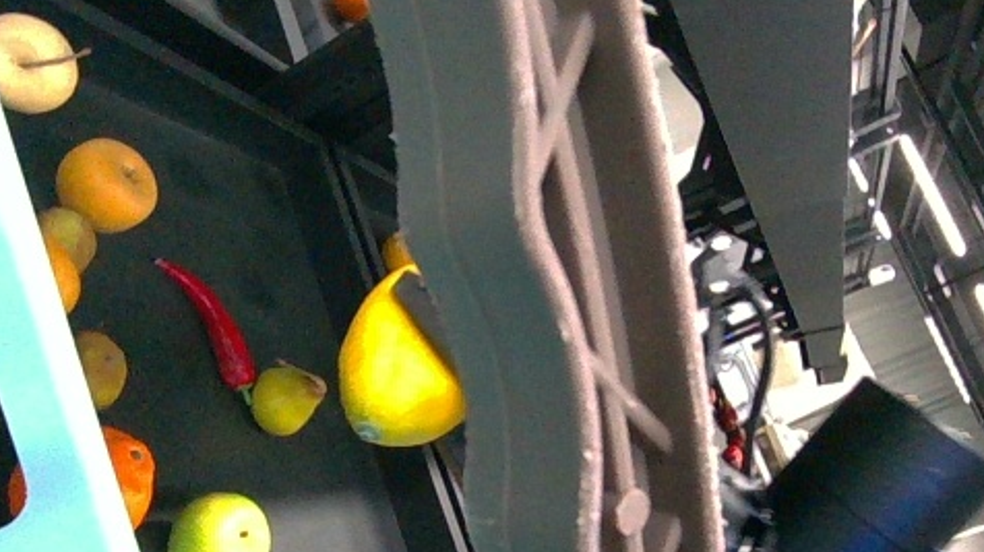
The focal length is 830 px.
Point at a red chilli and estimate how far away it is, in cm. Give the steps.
Location: (230, 350)
Edge pixels: (180, 267), (249, 385)
Size in the image = √((249 − 180)² + (385 − 267)²) = 137 px
True size ≈ 13.2 cm
Distance = focal length × true size ÷ size in the image = 830 × 13.2 ÷ 137 = 80.0 cm
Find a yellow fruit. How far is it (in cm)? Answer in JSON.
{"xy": [102, 356], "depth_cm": 62.9}
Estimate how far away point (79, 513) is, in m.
0.205
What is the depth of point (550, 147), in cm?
5.9
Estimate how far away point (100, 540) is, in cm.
20.7
